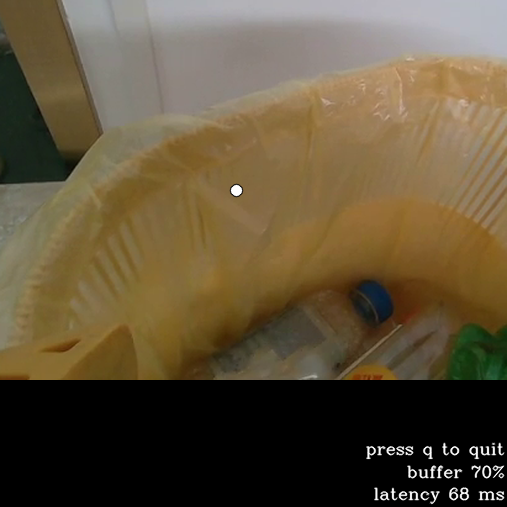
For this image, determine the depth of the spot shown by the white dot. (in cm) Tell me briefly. 20.5 cm, roughly.
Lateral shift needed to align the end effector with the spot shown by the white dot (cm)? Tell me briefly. Should be 3.6 cm left.
